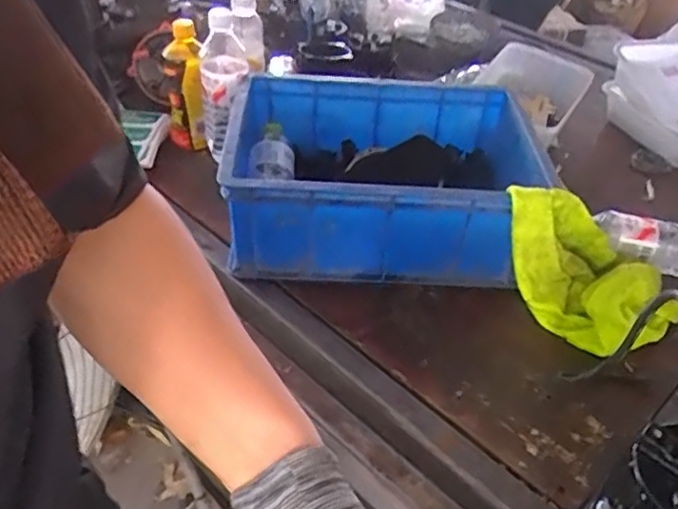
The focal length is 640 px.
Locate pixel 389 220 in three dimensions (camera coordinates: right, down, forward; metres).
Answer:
(0.060, -0.040, 0.750)

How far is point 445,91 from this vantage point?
36.65 inches

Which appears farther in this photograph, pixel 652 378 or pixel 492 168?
pixel 492 168

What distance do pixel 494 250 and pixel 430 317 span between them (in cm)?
11.1

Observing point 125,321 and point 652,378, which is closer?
point 125,321

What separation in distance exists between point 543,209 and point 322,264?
268mm

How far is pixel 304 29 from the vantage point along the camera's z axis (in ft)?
4.18

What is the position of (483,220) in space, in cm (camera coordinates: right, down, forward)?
(16.9, -4.0, 73.7)

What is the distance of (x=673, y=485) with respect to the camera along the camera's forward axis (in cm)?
37.7

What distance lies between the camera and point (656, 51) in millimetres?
1037

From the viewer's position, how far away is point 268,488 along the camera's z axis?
0.37m

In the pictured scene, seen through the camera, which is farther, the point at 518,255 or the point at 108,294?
the point at 518,255

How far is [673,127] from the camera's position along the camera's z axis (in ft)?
3.31

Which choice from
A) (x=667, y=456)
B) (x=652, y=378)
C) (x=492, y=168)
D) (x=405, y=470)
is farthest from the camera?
(x=492, y=168)

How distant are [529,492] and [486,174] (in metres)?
0.48

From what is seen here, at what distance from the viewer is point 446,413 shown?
2.149 feet

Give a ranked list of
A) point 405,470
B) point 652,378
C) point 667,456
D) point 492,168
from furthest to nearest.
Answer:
point 492,168
point 652,378
point 405,470
point 667,456

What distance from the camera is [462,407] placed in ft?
2.18

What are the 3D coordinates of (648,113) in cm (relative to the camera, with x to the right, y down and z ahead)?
(51.7, -23.5, 105.0)

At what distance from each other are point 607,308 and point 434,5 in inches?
35.98

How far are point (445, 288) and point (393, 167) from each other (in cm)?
21.7

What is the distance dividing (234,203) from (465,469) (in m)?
0.38

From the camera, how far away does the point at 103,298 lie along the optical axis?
39.9 cm
